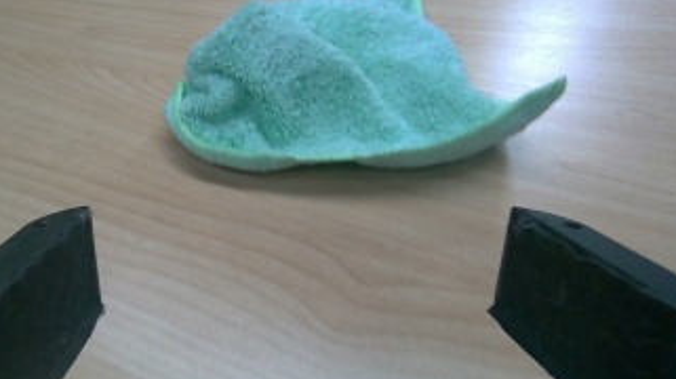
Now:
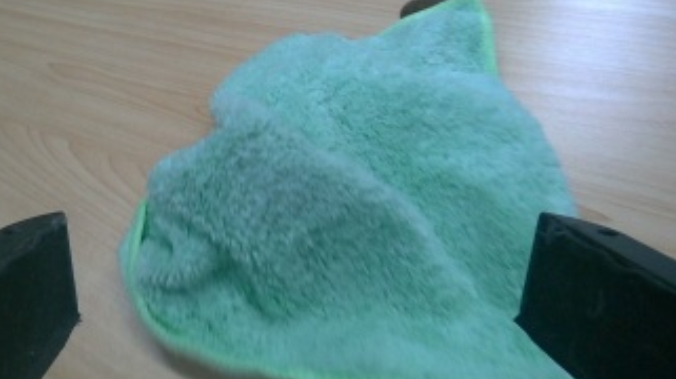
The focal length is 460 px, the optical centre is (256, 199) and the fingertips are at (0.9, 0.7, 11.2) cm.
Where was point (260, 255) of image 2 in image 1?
[267, 88]
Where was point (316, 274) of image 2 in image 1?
[302, 111]
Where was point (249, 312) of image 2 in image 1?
[259, 135]
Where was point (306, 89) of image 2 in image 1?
[291, 13]
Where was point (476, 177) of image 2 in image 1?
[405, 57]
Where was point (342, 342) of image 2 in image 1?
[320, 152]
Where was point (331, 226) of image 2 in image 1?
[311, 75]
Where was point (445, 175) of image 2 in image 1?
[385, 60]
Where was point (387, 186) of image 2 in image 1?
[347, 56]
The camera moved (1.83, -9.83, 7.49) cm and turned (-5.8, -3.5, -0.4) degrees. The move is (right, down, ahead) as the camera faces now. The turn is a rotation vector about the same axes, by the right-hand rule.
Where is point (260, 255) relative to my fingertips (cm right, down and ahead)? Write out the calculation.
Same point in image 1: (267, 88)
Lens distortion: small
With the camera's turn undone = (267, 88) rotated by (5.8, 3.5, 0.4) degrees = (297, 37)
Disparity in y = 37 - 255 = -218 px
Pixels from centre = 37 - 199 = -162 px
Depth = (focal length × move down - pixels from centre × move ahead) / disparity = (460 × (-9.83) - (-162) × 7.49) / (-218) = (-4521.8 - (-1213.38)) / (-218) = -3308.42 / (-218) = 15.2 cm
Right of the camera = (x - centre x) × depth / focal length = (260 - 256) × 15.2 / 460 = 0.1 cm
Down from the camera = (y - centre y) × depth / focal length = (255 - 199) × 15.2 / 460 = 1.9 cm
Offset = (right, down, depth) - fingertips = (0.1, 1.9, 15.2) - (0.9, 0.7, 11.2) = (-0.8, 1.2, 4.0) cm
Between the fingers? no
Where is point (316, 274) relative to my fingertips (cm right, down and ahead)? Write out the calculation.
Same point in image 1: (302, 111)
Lens distortion: small
With the camera's turn undone = (302, 111) rotated by (5.8, 3.5, 0.4) degrees = (333, 61)
Disparity in y = 61 - 274 = -213 px
Pixels from centre = 61 - 199 = -138 px
Depth = (focal length × move down - pixels from centre × move ahead) / disparity = (460 × (-9.83) - (-138) × 7.49) / (-213) = (-4521.8 - (-1033.62)) / (-213) = -3488.18 / (-213) = 16.4 cm
Right of the camera = (x - centre x) × depth / focal length = (316 - 256) × 16.4 / 460 = 2.1 cm
Down from the camera = (y - centre y) × depth / focal length = (274 - 199) × 16.4 / 460 = 2.7 cm
Offset = (right, down, depth) - fingertips = (2.1, 2.7, 16.4) - (0.9, 0.7, 11.2) = (1.2, 2.0, 5.2) cm
Between the fingers? no
